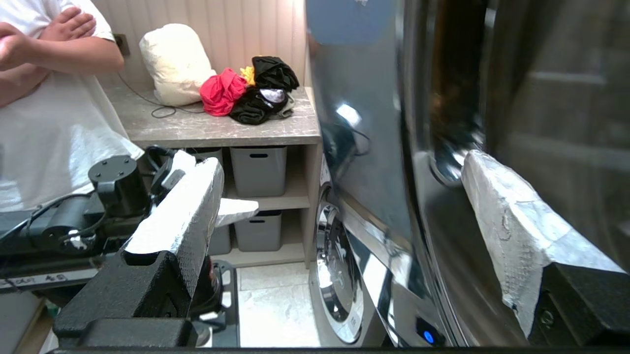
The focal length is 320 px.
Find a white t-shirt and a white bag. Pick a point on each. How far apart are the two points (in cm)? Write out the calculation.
White t-shirt: at (62, 132), depth ≈ 91.6 cm
White bag: at (171, 47), depth ≈ 131.6 cm
Offset in the image plane ≈ 42.7 cm
Depth offset = 131.6 - 91.6 = 40.0 cm
Total distance = √(offset in the image plane² + depth offset²) = √(42.7² + 40.0²) = 58.5 cm
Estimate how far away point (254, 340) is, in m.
1.435
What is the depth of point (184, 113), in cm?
137.1
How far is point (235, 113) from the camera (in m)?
1.364
